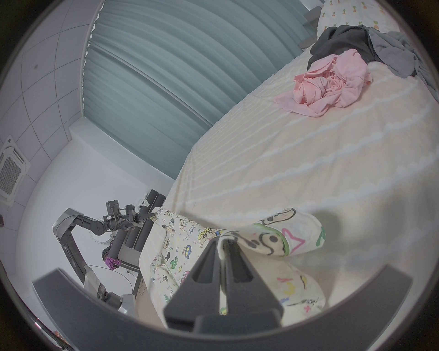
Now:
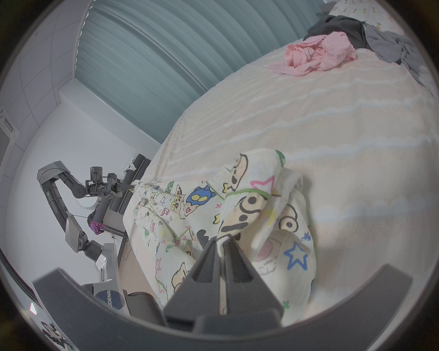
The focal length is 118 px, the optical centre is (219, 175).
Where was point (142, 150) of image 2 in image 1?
[155, 186]
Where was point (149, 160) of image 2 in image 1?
[163, 196]
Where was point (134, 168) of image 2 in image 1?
[147, 204]
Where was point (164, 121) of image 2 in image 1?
[174, 157]
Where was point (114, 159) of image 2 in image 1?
[128, 195]
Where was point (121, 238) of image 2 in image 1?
[136, 273]
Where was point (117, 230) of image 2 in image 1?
[132, 265]
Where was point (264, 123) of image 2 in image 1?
[287, 200]
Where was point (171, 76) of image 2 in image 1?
[176, 114]
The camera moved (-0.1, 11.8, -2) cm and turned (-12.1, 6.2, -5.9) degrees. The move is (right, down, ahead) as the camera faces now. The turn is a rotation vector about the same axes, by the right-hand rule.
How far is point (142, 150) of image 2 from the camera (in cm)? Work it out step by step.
Same point in image 1: (155, 186)
Lens distortion: too large to triangulate
Depth by eye ≈ 211.2 cm
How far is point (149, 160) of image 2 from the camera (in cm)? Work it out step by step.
Same point in image 1: (163, 196)
Lens distortion: too large to triangulate
Depth by eye ≈ 220.0 cm
